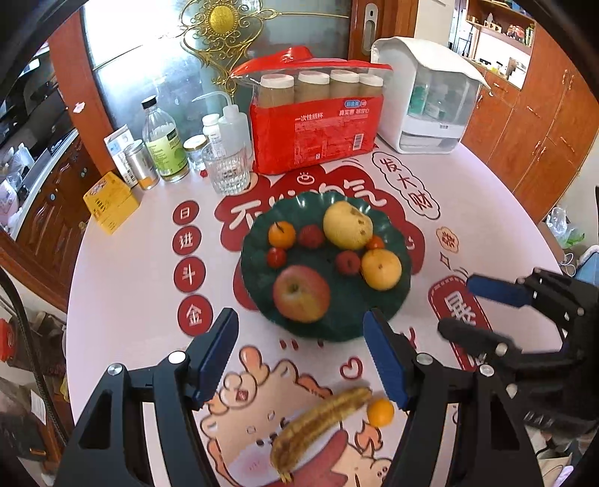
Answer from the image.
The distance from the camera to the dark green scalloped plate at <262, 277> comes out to 302 mm.
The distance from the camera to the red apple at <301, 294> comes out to 242 mm.
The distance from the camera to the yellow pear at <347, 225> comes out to 294 mm.
